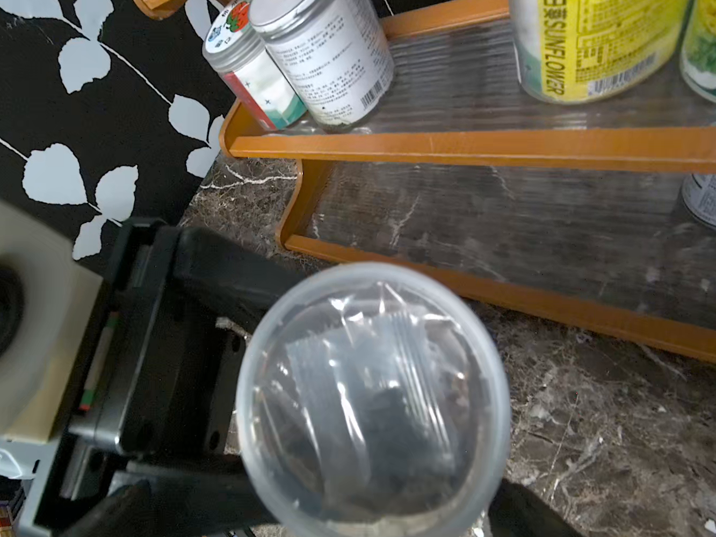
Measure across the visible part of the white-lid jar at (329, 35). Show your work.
Actual span ≈ 8.1 cm
Opposite edges: (280, 66), (374, 7)
Apparent span = √((374 − 280)² + (66 − 7)²) = 111 px
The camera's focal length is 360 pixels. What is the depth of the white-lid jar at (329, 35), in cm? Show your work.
Depth = focal length × actual span ÷ apparent span = 360 × 8.1 ÷ 111 = 26.3 cm
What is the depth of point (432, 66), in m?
0.30
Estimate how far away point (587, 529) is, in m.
0.26
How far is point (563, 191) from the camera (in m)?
0.35
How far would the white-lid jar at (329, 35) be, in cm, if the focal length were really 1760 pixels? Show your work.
Depth = focal length × actual span ÷ apparent span = 1760 × 8.1 ÷ 111 = 128.4 cm
